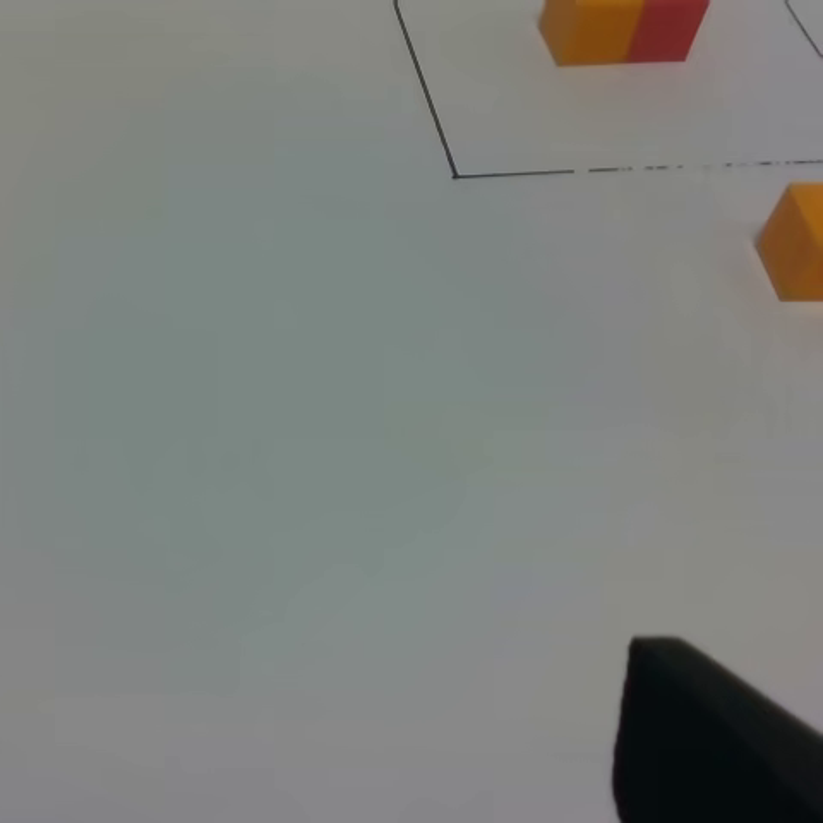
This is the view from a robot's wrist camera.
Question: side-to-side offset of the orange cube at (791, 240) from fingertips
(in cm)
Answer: Right 23 cm

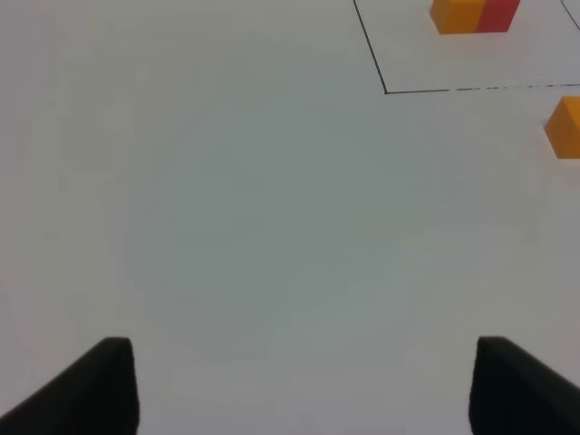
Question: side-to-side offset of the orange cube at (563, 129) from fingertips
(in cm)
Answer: Right 23 cm

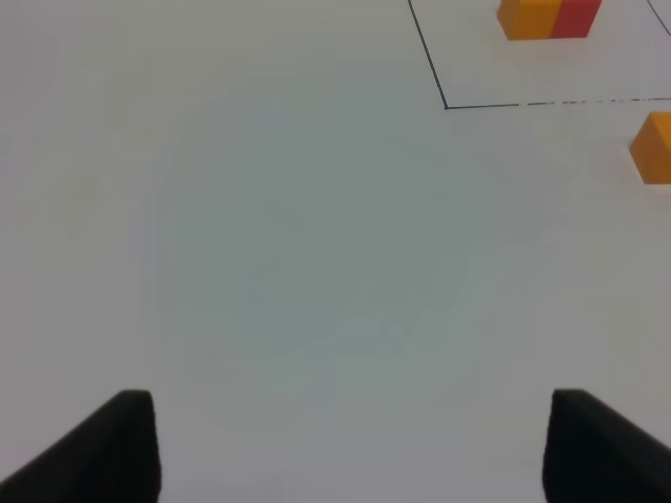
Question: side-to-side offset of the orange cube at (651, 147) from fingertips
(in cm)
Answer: Right 23 cm

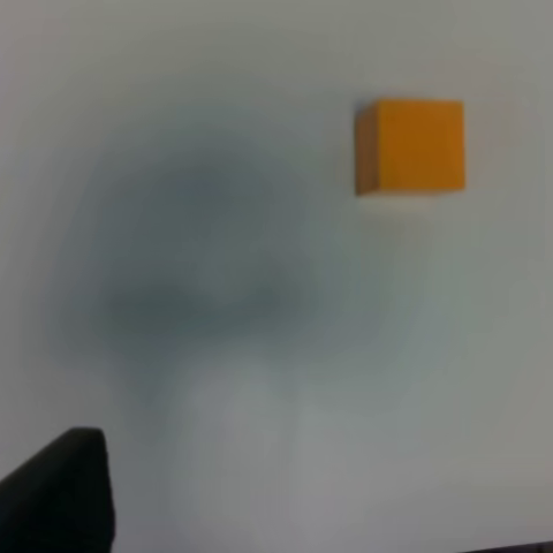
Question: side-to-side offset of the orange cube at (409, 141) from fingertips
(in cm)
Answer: Right 3 cm

